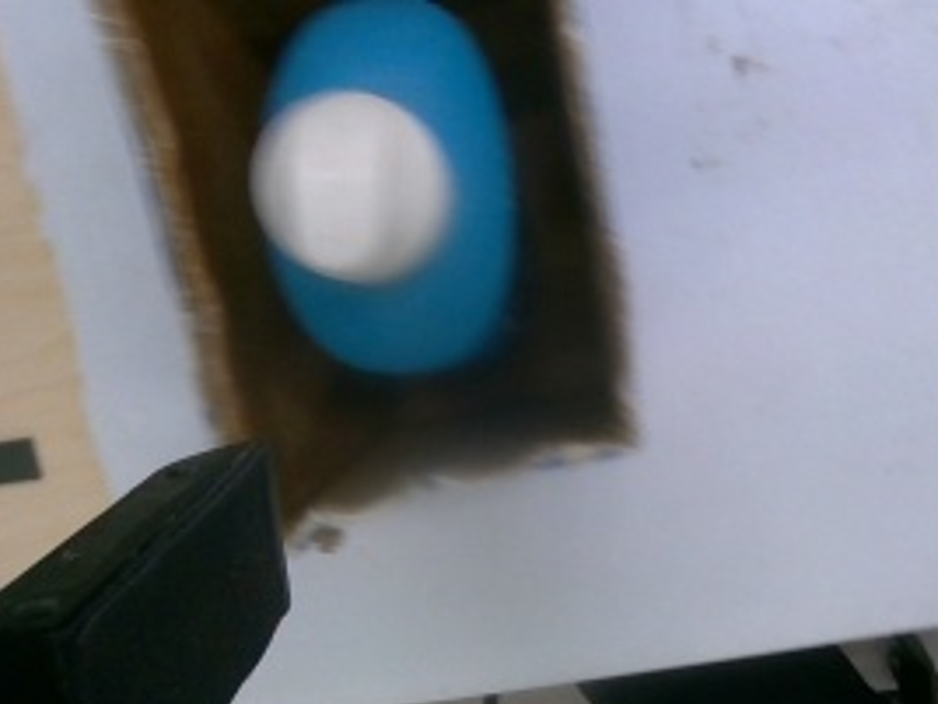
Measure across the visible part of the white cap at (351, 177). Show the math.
Actual size ~ 3.3 cm
Edges: (351, 92), (351, 281)
Size in the image = 281 - 92 = 189 px
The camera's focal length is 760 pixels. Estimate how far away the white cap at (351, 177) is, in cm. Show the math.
Depth = focal length * actual size / size in the image = 760 * 3.3 / 189 = 13.3 cm
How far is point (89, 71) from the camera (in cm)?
32.4
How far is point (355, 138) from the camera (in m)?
0.130
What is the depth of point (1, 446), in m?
0.364
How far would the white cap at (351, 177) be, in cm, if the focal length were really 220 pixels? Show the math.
Depth = focal length * actual size / size in the image = 220 * 3.3 / 189 = 3.8 cm
